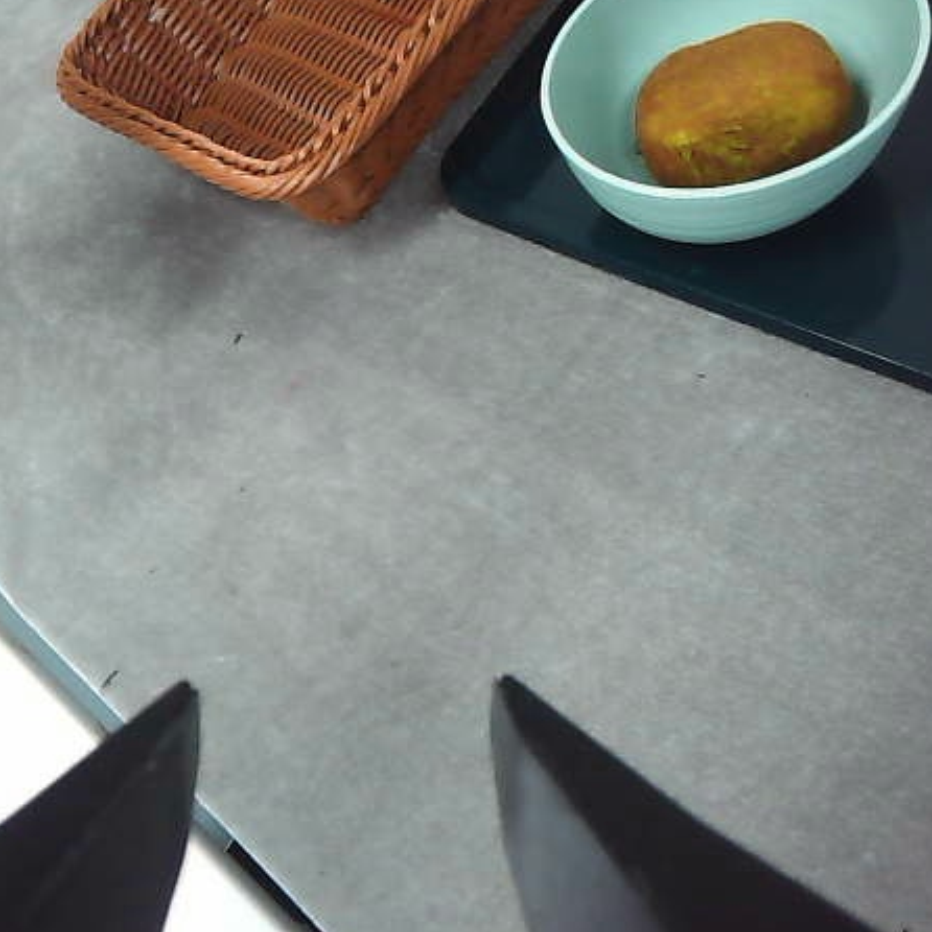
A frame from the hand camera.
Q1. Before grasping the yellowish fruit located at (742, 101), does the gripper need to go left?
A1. no

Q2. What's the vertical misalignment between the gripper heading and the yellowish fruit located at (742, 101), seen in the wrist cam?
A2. up: 77 mm

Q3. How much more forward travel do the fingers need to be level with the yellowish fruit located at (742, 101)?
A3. 238 mm

